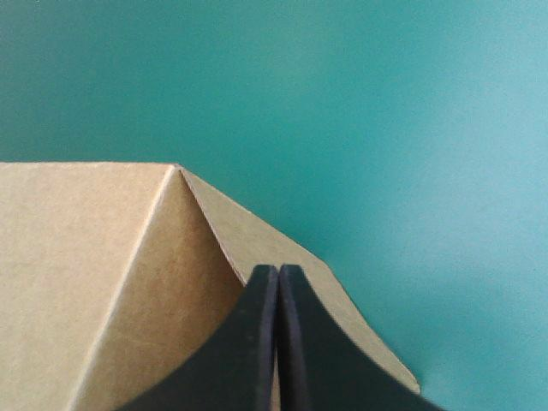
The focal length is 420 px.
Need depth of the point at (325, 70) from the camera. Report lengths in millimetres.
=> 327 millimetres.
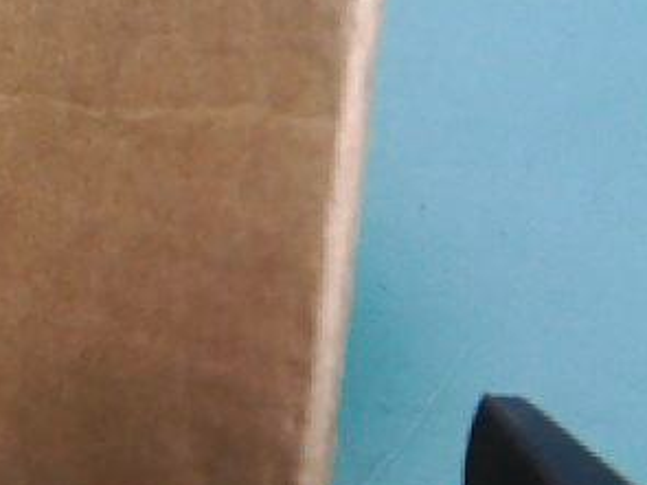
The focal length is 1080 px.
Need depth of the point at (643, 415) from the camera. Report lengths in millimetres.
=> 217 millimetres.
